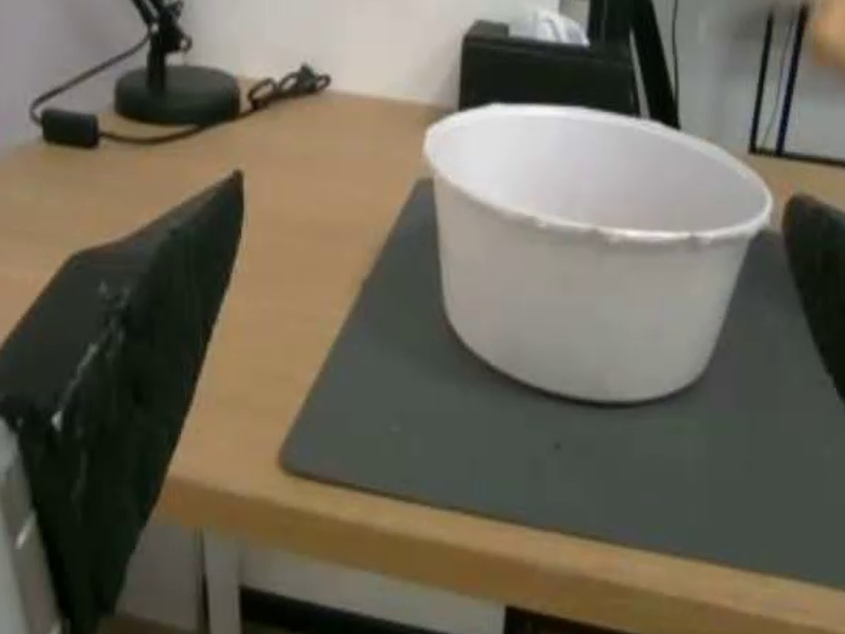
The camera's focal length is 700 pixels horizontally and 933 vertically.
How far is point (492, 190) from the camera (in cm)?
54.8
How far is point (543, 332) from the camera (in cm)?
40.1
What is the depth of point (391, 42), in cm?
95.4
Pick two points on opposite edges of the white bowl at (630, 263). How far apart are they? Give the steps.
Actual span ~ 17.9 cm
Edge pixels: (438, 228), (735, 282)
Span in the image = sqrt((735 - 438)**2 + (282 - 228)**2) = 302 px
